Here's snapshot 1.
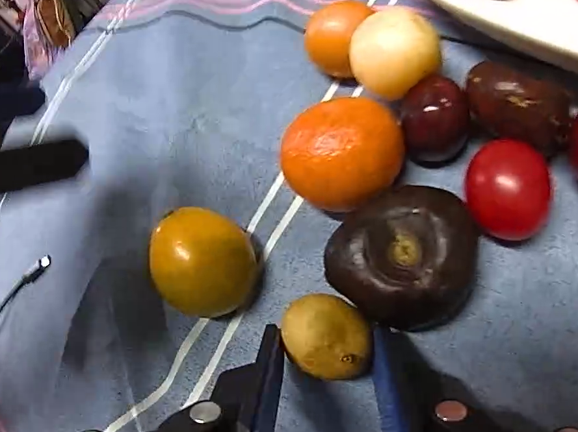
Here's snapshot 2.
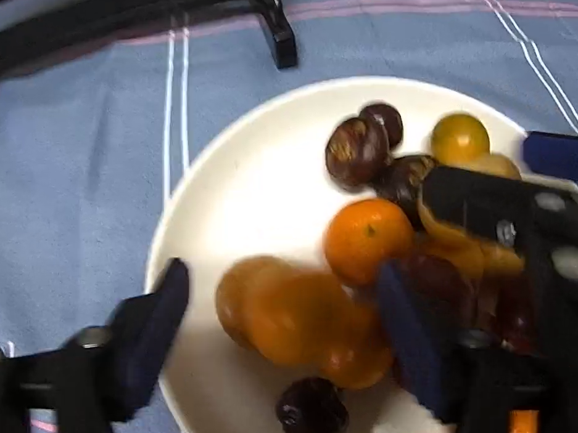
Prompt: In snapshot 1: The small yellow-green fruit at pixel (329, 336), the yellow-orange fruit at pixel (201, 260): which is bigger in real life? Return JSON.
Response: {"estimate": "yellow-orange fruit"}

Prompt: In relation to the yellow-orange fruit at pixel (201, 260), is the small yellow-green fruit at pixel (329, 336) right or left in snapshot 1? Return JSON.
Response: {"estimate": "right"}

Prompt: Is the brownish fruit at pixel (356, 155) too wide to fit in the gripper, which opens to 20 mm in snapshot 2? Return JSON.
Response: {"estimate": true}

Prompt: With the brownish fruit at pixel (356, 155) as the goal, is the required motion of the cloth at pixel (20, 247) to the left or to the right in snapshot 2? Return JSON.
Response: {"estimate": "right"}

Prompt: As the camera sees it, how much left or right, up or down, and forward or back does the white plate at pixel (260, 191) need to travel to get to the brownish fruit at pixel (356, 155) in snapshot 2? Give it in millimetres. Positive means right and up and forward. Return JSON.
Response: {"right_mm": 52, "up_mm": 20, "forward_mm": -16}

